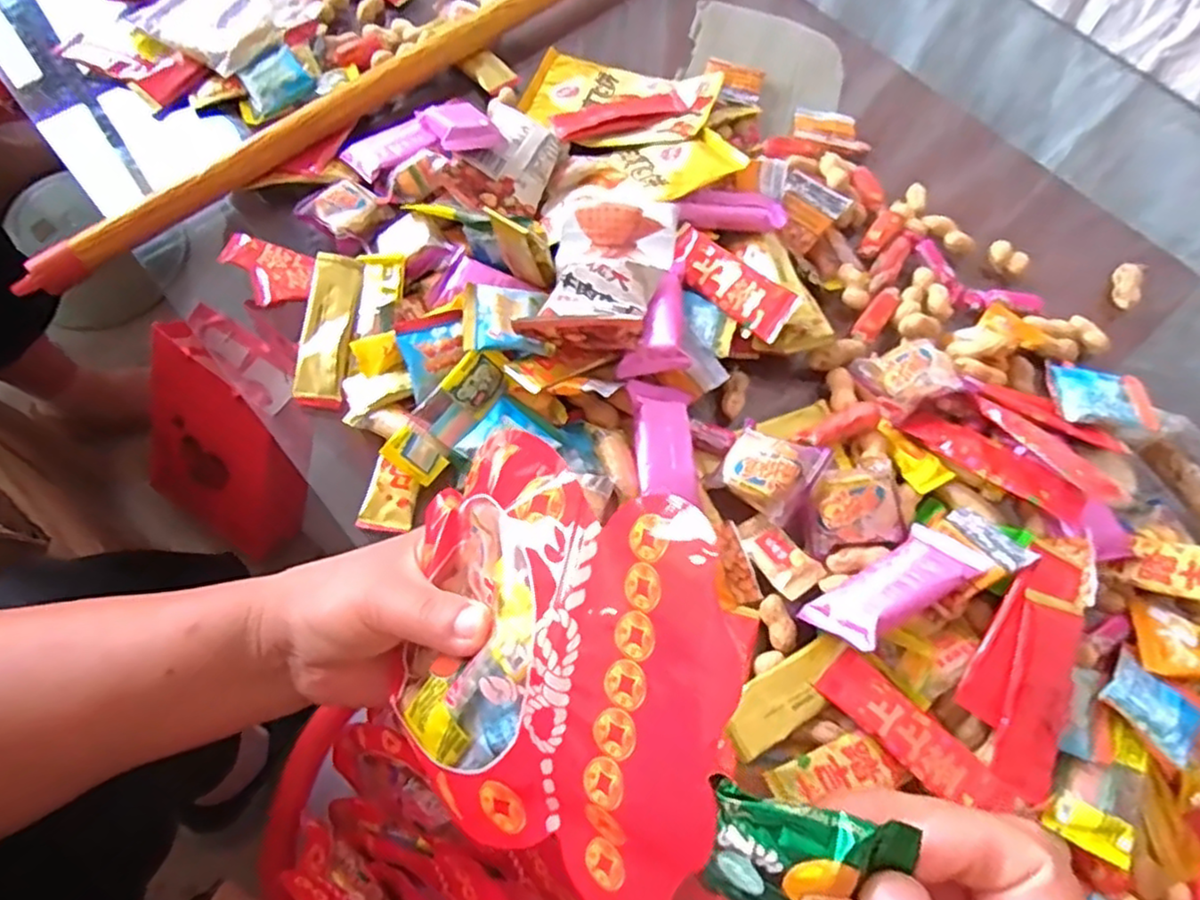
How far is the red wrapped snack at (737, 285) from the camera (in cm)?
46.8
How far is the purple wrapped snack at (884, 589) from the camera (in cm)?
39.9
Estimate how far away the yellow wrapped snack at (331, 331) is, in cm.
47.4
